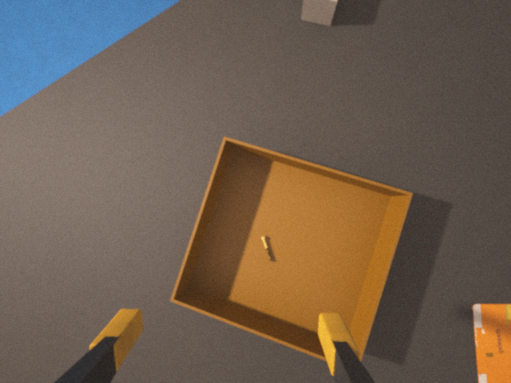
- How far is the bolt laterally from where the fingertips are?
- Best guess: 2 centimetres right.
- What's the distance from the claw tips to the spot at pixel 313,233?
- Around 16 centimetres to the spot at pixel 313,233.
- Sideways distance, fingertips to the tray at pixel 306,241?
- My estimate is 6 centimetres right.
